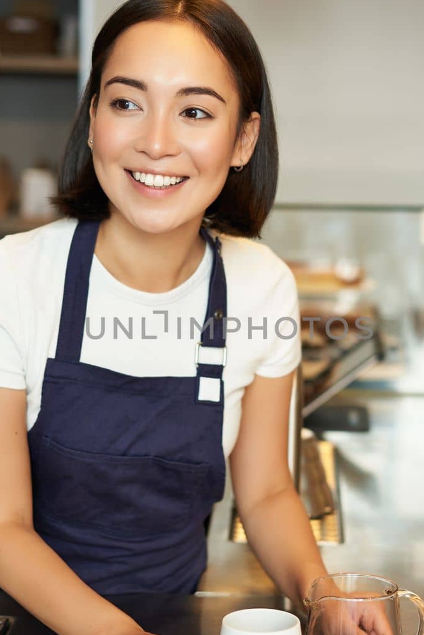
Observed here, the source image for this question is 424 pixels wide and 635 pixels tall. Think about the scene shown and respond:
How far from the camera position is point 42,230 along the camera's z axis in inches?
54.5

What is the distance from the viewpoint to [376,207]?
215cm

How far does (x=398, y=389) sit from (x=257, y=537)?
3.54 feet

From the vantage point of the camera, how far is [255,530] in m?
1.38

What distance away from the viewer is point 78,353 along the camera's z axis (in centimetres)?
132

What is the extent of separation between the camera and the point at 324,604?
95 centimetres

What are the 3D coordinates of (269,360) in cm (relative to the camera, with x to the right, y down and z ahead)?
(8, 6, 144)

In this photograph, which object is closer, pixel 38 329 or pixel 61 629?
pixel 61 629

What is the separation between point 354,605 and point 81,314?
0.55 meters

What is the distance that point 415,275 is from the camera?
2.41 meters

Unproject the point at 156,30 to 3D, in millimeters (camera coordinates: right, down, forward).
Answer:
(-64, -334, 1262)

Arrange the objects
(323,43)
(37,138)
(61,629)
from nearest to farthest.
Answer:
(61,629)
(323,43)
(37,138)

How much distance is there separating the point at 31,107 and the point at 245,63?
378 centimetres

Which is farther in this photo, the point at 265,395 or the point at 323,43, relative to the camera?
the point at 323,43

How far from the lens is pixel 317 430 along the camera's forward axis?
212cm

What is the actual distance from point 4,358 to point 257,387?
14.0 inches

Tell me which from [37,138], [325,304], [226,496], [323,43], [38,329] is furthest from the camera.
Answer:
[37,138]

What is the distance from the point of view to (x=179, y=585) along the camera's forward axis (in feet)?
4.73

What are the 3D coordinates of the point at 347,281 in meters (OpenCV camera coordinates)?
(0.32, -0.08, 2.51)

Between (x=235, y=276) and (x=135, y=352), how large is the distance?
0.65 feet

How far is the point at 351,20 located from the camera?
3.24m

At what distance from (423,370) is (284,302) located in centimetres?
100

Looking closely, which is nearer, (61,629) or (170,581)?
(61,629)
